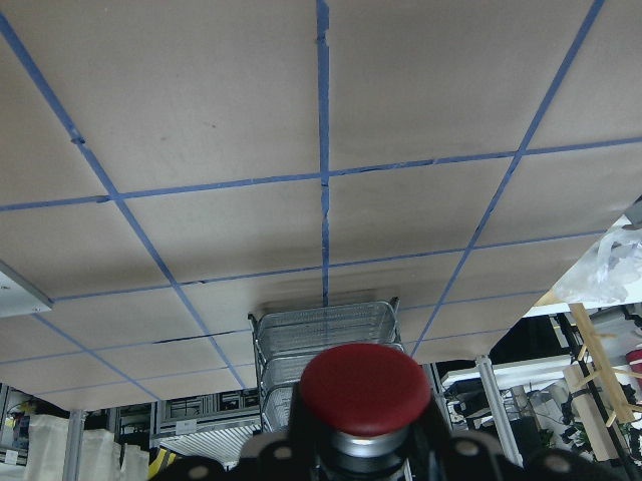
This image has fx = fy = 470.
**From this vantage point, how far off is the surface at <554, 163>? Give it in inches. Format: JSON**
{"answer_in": 23.4}

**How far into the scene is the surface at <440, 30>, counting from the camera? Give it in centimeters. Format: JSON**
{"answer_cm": 39.9}

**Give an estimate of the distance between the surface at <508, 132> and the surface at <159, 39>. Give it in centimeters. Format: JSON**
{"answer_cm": 37.6}

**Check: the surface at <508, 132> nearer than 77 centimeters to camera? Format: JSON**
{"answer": true}

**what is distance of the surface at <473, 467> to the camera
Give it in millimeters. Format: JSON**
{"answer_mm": 106}

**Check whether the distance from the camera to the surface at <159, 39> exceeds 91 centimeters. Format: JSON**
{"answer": false}

